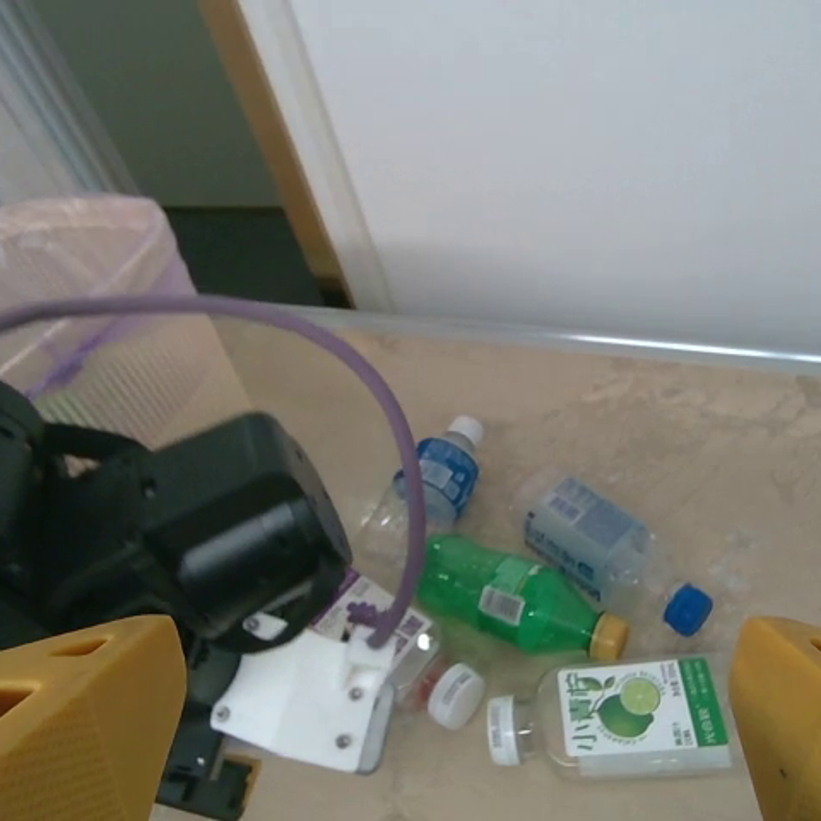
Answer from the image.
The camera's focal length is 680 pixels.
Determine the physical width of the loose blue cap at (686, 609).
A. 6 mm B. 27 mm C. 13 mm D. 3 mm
B. 27 mm
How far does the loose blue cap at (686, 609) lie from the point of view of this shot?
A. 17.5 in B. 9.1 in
A. 17.5 in
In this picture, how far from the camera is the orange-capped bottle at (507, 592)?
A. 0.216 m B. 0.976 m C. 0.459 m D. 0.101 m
C. 0.459 m
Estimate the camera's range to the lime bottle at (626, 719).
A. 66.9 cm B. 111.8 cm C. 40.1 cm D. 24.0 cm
C. 40.1 cm
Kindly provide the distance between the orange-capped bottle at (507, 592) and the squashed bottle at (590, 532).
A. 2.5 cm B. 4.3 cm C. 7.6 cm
C. 7.6 cm
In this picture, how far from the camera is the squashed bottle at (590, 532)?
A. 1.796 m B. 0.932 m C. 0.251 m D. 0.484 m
D. 0.484 m
